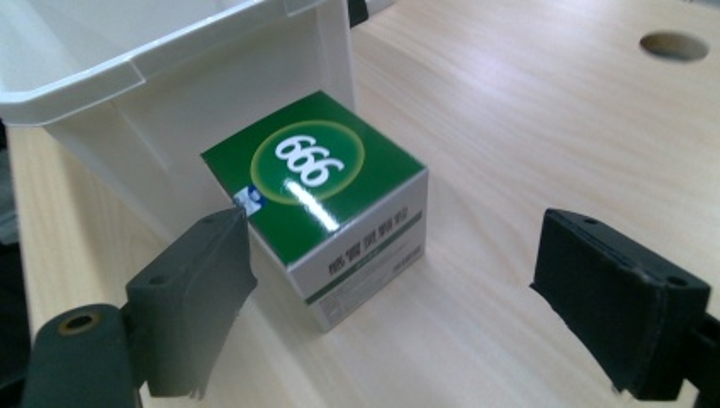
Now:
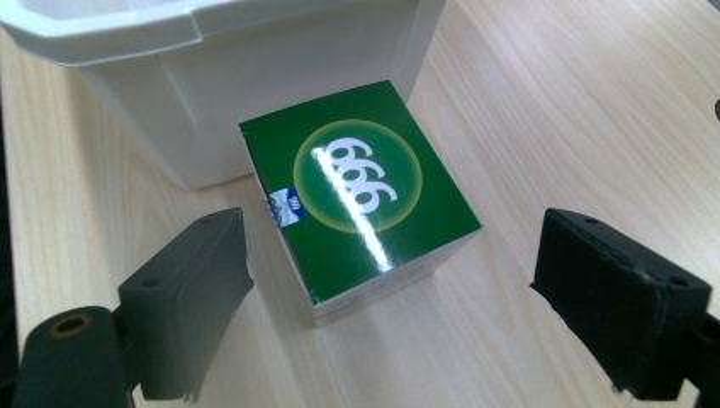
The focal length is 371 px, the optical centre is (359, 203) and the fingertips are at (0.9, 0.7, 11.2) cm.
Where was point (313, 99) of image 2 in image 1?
[259, 120]
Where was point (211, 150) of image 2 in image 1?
[189, 195]
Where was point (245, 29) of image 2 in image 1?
[181, 68]
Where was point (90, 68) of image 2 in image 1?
[62, 126]
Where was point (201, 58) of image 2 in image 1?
[153, 102]
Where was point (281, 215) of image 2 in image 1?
[245, 207]
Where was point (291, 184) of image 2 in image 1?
[250, 182]
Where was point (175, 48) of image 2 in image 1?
[125, 91]
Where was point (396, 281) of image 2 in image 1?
[384, 262]
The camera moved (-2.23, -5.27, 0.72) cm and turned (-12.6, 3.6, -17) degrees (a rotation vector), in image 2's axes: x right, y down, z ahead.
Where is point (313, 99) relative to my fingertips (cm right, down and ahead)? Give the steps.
Match in image 1: (259, 120)
Lens distortion: small
Without the rotation = (259, 120) rotated by (12.6, -3.6, 17) degrees = (269, -6)
Parallax in y = -6 - 99 = -105 px
Pixels from centre = -6 - 203 = -209 px
Depth = (focal length × move down - pixels from centre × move ahead) / parallax = (371 × (-5.27) - (-209) × 0.72) / (-105) = (-1955.17 - (-150.48)) / (-105) = -1804.69 / (-105) = 17.2 cm
Right of the camera = (x - centre x) × depth / focal length = (313 - 359) × 17.2 / 371 = -2.1 cm
Down from the camera = (y - centre y) × depth / focal length = (99 - 203) × 17.2 / 371 = -4.8 cm
From the fingertips = (right, down, depth) - fingertips = (-2.1, -4.8, 17.2) - (0.9, 0.7, 11.2) = (-3.0, -5.5, 6.0) cm
Between the fingers? no
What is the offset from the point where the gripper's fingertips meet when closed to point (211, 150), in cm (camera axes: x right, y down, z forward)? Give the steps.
Match in image 1: (189, 195)
Lens distortion: small
Without the rotation = (189, 195) rotated by (12.6, -3.6, 17) degrees = (175, 53)
Parallax in y = 53 - 150 = -97 px
Pixels from centre = 53 - 203 = -150 px
Depth = (focal length × move down - pixels from centre × move ahead) / parallax = (371 × (-5.27) - (-150) × 0.72) / (-97) = (-1955.17 - (-108)) / (-97) = -1847.17 / (-97) = 19.0 cm
Right of the camera = (x - centre x) × depth / focal length = (211 - 359) × 19.0 / 371 = -7.6 cm
Down from the camera = (y - centre y) × depth / focal length = (150 - 203) × 19.0 / 371 = -2.7 cm
From the fingertips = (right, down, depth) - fingertips = (-7.6, -2.7, 19.0) - (0.9, 0.7, 11.2) = (-8.5, -3.4, 7.8) cm
Between the fingers? no
